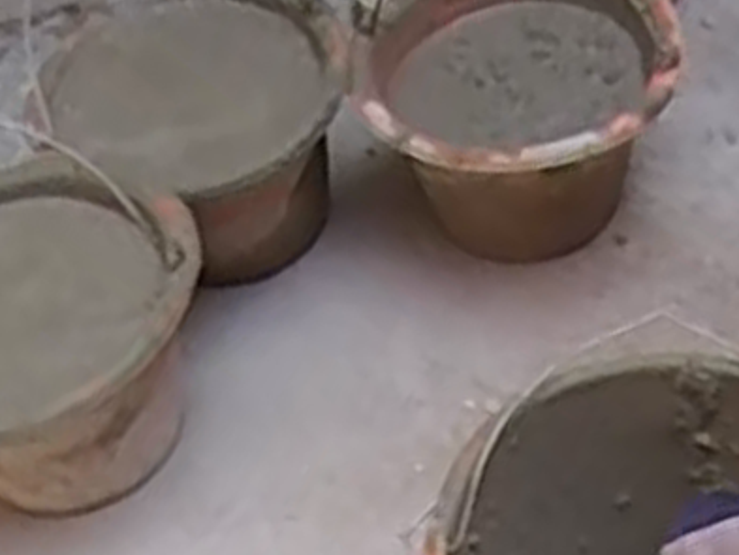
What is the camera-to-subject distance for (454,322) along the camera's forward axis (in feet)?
3.77

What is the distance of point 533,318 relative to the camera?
1124 mm

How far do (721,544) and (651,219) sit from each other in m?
0.75

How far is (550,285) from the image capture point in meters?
1.14

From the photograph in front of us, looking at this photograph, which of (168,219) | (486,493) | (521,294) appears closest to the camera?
(486,493)

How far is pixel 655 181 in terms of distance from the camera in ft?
3.95

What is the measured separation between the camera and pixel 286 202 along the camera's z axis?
1.12 metres

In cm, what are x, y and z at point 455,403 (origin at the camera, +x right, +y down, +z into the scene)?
(6.4, 9.4, 107.0)

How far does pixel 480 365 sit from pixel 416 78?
0.753 ft

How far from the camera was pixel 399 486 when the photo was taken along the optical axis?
1.02m

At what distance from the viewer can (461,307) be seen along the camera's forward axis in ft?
3.79

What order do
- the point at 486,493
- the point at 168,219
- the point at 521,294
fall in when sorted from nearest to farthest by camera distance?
1. the point at 486,493
2. the point at 168,219
3. the point at 521,294

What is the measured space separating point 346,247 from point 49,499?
0.33 metres

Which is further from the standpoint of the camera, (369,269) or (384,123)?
(369,269)

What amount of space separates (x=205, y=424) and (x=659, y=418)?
39.8cm

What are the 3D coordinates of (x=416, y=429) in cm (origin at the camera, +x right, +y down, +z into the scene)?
(3.5, 11.2, 106.1)

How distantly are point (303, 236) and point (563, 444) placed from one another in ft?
1.37

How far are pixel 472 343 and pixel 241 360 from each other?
17.9 cm

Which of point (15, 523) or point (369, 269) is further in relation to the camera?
point (369, 269)

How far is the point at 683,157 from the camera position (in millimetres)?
1227

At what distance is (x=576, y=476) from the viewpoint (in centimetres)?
82.1

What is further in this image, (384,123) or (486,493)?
(384,123)

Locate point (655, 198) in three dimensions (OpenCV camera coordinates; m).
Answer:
(0.237, -0.066, 1.191)
